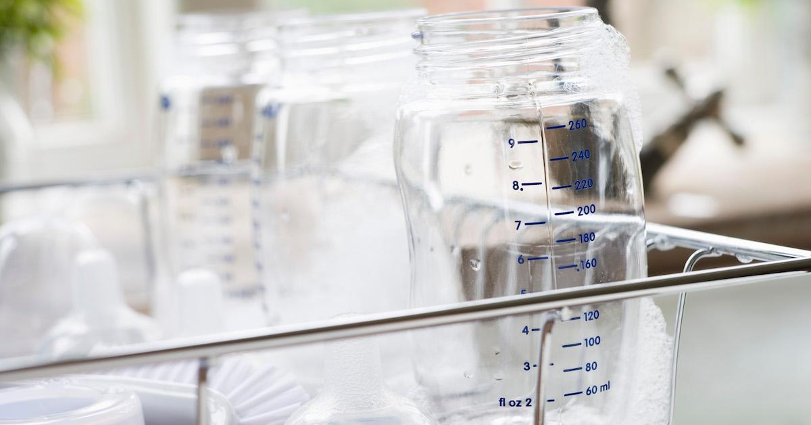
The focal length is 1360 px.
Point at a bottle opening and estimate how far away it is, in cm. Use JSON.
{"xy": [507, 43], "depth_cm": 35.6}
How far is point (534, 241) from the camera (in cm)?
35.6
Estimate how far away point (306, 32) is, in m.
0.463
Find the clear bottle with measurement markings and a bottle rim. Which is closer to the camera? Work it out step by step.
Clear bottle with measurement markings: pixel (215, 154), depth ≈ 54.3 cm
Bottle rim: pixel (506, 15), depth ≈ 35.9 cm
Comparison: 35.9 < 54.3
Closer to the camera: bottle rim
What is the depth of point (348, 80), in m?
0.460
